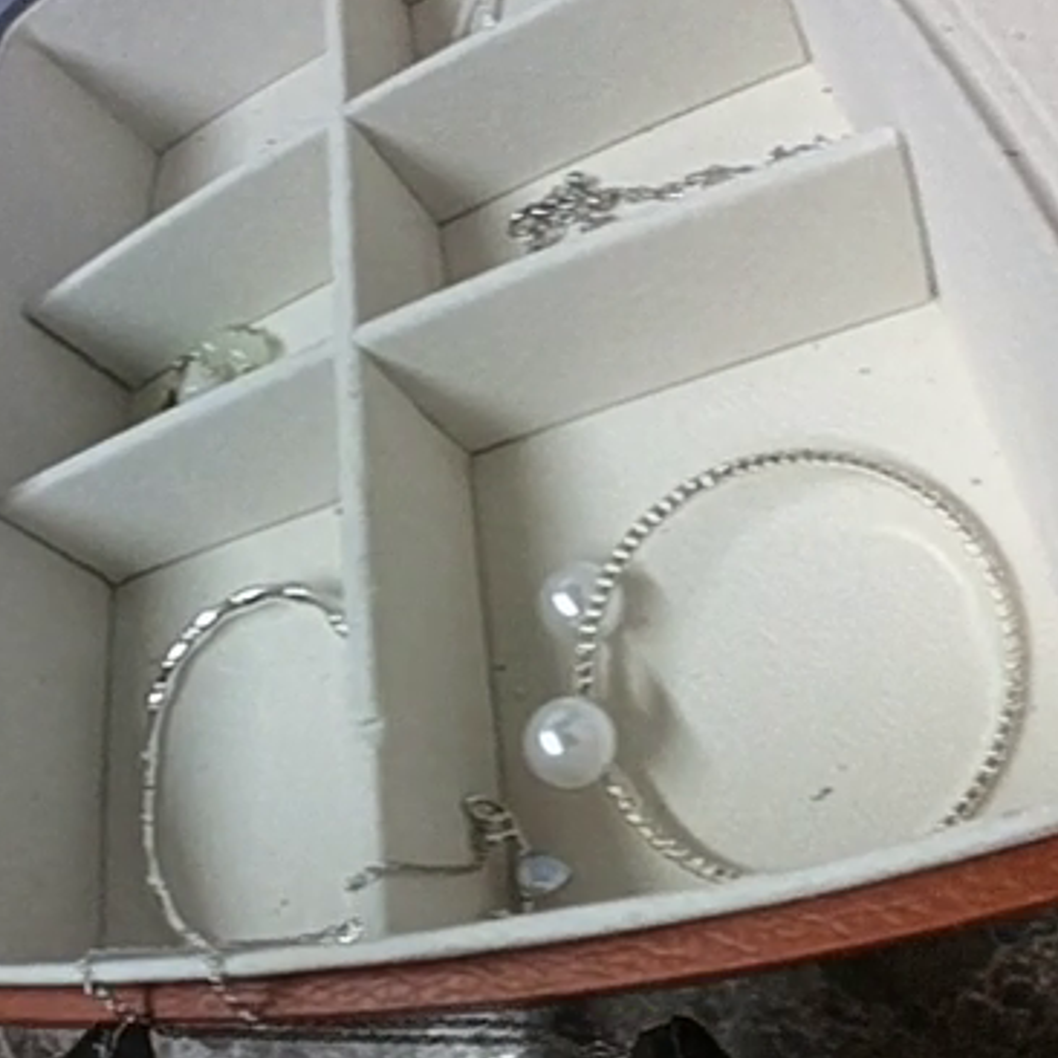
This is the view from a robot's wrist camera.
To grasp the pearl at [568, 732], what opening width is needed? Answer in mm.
12 millimeters.
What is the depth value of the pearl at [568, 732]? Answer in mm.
128 millimeters.
